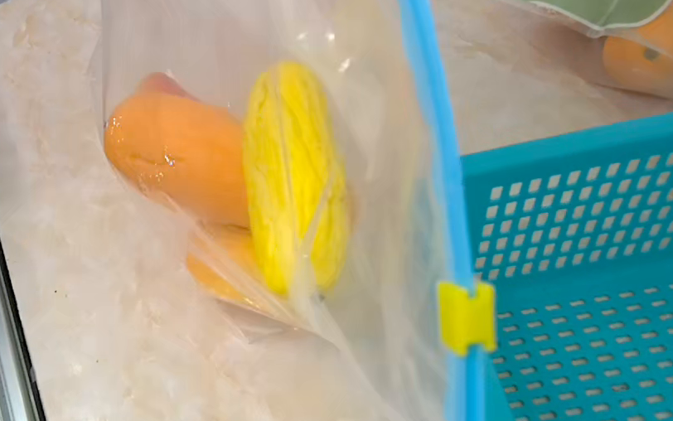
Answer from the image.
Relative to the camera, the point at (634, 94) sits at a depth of 507 mm.
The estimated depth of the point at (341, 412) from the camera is 363 mm.
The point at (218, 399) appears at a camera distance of 362 mm.
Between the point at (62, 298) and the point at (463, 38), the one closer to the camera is the point at (62, 298).
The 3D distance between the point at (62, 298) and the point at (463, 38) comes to 406 mm.
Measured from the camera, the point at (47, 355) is 370 mm away.
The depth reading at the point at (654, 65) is 444 mm.
